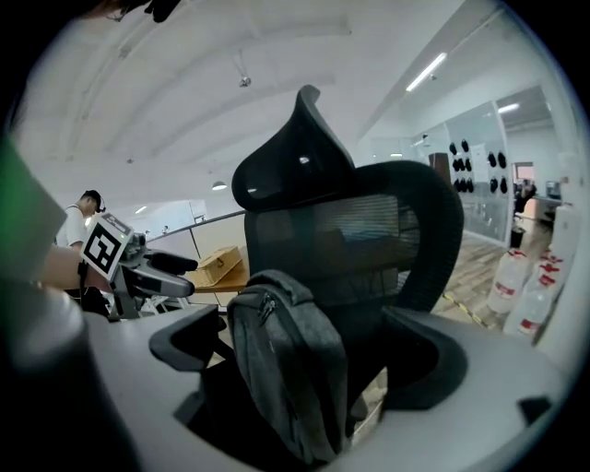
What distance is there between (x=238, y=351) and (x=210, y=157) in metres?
6.007

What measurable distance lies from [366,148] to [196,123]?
436.1cm

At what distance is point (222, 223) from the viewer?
109.1 centimetres

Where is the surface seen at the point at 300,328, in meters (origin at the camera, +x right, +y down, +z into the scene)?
(0.005, 0.095, 0.131)

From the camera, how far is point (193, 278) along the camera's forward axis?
0.522m

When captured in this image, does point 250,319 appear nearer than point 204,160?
Yes

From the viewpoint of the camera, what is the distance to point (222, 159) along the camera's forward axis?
15.473 ft

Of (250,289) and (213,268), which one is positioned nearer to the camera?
(250,289)

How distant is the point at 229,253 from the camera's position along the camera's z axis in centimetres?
67.5

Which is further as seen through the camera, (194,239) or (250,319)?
(194,239)

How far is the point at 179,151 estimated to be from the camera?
3238mm

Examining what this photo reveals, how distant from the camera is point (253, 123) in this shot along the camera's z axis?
325.4 centimetres

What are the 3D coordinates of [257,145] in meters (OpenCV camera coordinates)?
(-1.415, -3.398, 4.475)

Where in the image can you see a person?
(77, 221)

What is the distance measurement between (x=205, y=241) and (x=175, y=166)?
5031mm

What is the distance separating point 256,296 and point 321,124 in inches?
8.92

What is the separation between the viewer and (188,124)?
7.909 feet

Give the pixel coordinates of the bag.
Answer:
(287, 359)

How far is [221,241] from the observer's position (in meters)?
1.141
